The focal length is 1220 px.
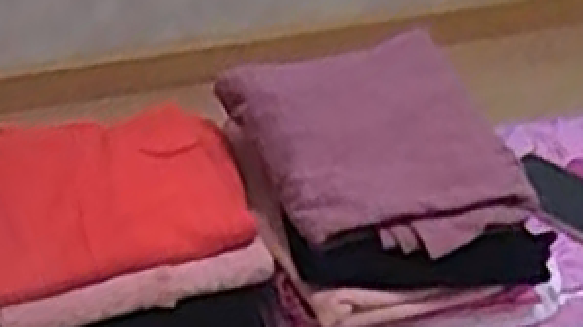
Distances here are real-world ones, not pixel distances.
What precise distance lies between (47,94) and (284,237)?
124.9 cm

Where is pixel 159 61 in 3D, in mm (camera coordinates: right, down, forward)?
(-234, -181, 2160)

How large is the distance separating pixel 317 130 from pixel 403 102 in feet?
0.279

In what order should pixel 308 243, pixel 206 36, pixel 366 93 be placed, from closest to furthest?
pixel 308 243 < pixel 366 93 < pixel 206 36

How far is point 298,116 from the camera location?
41.19 inches

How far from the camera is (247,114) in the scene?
104.7 cm

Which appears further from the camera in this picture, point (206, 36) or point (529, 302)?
point (206, 36)

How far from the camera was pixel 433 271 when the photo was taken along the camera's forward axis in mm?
1010

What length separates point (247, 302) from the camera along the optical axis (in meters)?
1.004

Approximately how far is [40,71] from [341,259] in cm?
125.1

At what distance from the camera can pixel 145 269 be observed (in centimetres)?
97.9

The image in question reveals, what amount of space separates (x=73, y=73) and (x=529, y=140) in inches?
41.29

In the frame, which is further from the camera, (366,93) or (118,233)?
(366,93)

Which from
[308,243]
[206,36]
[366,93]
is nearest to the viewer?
[308,243]

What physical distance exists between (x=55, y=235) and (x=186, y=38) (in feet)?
3.858

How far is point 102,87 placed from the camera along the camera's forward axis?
7.183 ft

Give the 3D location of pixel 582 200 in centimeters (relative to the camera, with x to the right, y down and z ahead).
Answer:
(29.2, 3.7, 129.2)

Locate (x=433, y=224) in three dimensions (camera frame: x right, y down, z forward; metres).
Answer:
(0.112, 0.048, 0.998)

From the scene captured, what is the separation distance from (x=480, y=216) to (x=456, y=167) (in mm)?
47

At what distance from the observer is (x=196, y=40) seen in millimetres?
2151

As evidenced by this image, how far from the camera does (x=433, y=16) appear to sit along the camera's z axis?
225.7 centimetres

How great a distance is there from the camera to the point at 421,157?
103.8 cm
